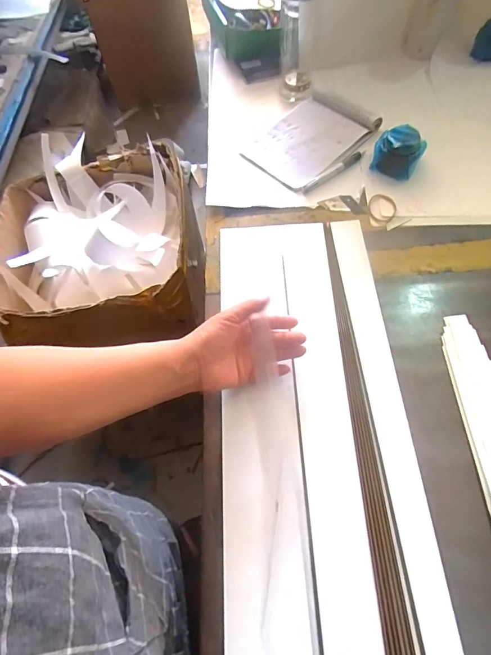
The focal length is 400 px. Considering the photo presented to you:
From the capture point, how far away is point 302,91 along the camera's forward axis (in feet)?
2.464

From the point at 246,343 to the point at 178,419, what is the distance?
788mm

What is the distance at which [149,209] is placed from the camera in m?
1.161

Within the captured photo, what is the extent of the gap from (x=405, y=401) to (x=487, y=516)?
133 mm

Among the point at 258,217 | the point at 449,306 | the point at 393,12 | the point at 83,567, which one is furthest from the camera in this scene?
the point at 393,12

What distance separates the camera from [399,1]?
0.673 metres

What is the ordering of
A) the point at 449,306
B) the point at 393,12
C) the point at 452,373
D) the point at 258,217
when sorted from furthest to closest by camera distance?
the point at 393,12
the point at 258,217
the point at 449,306
the point at 452,373

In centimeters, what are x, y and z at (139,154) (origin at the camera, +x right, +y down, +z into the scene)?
(-29.8, -48.8, 113.3)

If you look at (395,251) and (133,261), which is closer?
(395,251)

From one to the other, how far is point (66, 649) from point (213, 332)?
0.934 feet

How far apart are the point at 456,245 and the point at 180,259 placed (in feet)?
1.740

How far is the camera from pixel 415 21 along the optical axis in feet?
2.355

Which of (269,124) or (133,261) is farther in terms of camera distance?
(133,261)

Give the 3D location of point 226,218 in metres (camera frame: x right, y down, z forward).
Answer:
(-0.029, -0.168, 0.620)

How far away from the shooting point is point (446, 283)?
543 millimetres

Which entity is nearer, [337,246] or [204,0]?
[337,246]

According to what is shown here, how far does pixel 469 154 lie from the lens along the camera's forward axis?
26.86 inches

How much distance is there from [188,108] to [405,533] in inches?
94.19

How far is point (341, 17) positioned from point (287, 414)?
64.2cm

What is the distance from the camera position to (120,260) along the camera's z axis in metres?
1.005

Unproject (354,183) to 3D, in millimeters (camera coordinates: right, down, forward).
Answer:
(170, -227, 631)

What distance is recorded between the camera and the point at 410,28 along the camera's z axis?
0.726 meters

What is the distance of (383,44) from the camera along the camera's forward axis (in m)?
0.733
